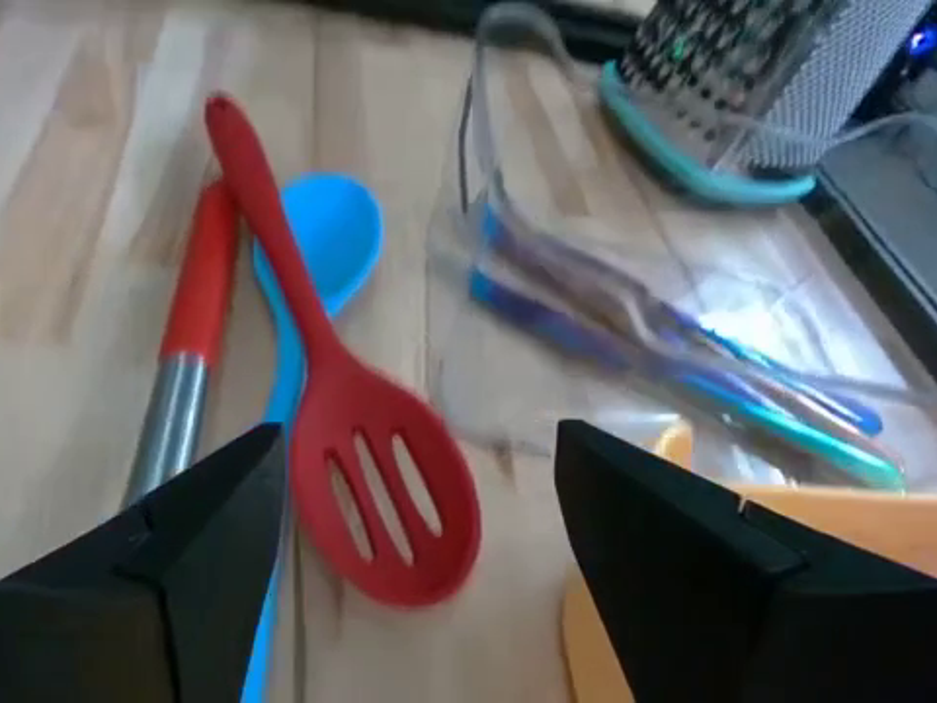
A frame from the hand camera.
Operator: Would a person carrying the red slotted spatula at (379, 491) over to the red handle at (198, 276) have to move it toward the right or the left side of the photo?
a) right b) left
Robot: b) left
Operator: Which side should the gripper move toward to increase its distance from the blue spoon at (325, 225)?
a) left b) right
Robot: b) right
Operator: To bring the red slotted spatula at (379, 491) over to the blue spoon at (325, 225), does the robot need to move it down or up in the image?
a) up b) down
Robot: a) up
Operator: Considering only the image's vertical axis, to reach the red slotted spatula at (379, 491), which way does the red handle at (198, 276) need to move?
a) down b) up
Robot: a) down
